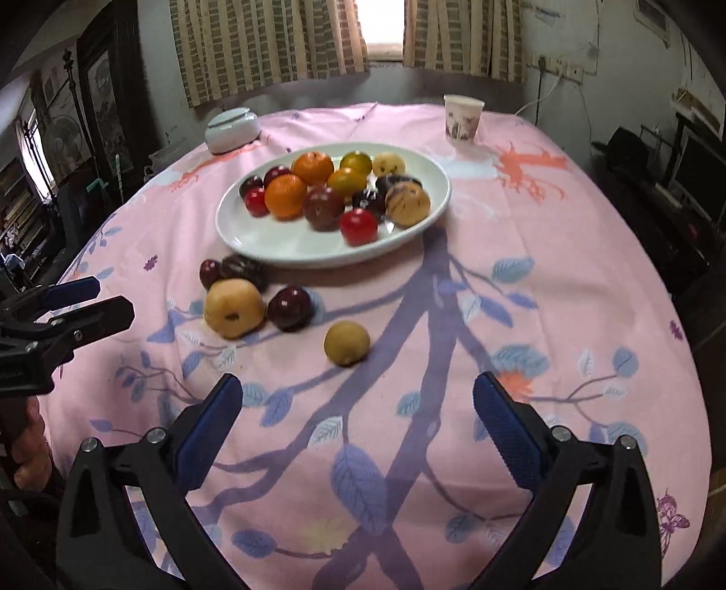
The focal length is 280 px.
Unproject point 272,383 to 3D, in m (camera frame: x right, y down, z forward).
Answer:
(-0.058, 0.058, 0.173)

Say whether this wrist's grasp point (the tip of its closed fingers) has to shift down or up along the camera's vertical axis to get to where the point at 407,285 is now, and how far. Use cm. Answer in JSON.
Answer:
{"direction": "up", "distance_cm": 4.5}

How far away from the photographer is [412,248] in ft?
0.804

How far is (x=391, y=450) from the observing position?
0.139 metres

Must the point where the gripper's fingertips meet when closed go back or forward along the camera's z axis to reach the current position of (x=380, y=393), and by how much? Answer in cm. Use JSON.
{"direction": "forward", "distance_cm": 3.6}

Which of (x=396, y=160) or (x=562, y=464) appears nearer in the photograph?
(x=562, y=464)

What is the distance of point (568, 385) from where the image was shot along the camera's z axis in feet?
0.462

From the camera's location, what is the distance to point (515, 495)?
0.105 m

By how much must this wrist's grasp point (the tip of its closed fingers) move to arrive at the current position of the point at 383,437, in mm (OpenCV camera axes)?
(13, 44, 16)

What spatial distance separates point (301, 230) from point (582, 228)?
31.4 centimetres

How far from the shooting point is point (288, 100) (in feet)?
3.400

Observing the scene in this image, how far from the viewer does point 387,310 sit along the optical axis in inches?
8.13

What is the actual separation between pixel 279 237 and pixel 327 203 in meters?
0.062

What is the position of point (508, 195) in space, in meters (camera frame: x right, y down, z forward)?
(0.180, -0.122, 0.287)

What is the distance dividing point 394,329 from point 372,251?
0.196ft

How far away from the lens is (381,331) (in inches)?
7.68

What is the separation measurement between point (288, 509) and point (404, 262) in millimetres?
203

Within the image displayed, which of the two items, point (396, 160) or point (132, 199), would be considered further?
point (132, 199)

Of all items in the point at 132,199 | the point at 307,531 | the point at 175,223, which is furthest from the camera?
the point at 132,199

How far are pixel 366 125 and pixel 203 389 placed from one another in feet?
1.852

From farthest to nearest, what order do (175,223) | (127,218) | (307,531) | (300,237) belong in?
(127,218) > (175,223) > (300,237) > (307,531)

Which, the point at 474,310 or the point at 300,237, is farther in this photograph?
the point at 300,237

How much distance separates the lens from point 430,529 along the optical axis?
0.337 ft

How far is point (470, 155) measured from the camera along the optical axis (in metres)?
0.376

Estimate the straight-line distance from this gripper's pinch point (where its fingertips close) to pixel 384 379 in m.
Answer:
0.046

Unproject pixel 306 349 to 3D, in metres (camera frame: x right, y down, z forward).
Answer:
(-0.037, 0.037, 0.190)

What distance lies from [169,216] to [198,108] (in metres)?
1.284
